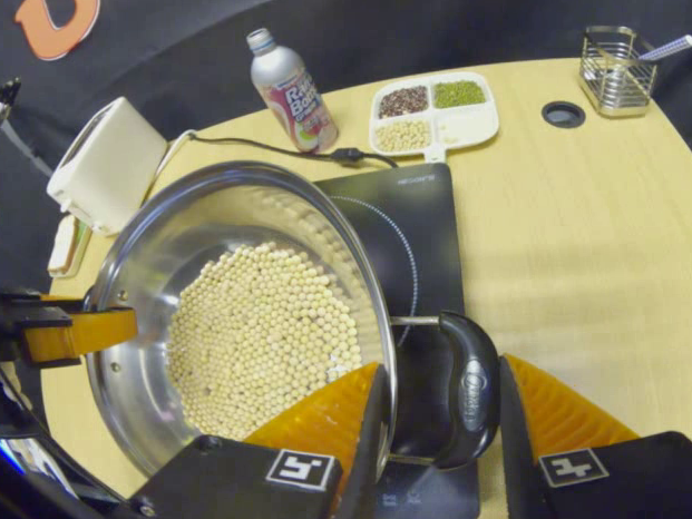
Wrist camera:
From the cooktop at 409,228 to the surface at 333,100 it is 33.9 cm.
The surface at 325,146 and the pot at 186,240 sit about 25.0 cm from each other.
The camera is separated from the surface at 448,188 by 28.6 cm.
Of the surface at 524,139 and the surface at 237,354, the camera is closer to the surface at 237,354.
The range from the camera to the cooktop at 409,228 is 27.9 cm.
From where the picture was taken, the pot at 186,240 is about 27.1 cm away.
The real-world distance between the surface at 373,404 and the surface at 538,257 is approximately 22.8 cm.
